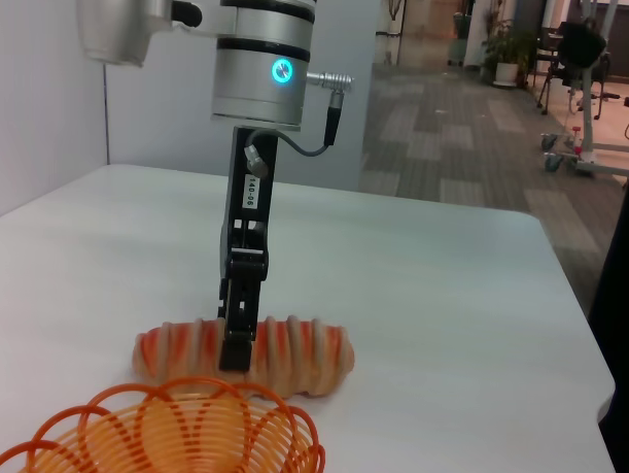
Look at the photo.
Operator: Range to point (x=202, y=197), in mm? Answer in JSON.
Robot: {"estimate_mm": 760}
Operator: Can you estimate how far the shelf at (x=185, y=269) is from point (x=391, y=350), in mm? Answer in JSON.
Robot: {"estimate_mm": null}
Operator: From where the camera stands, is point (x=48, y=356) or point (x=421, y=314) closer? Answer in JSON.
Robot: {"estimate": "point (x=48, y=356)"}
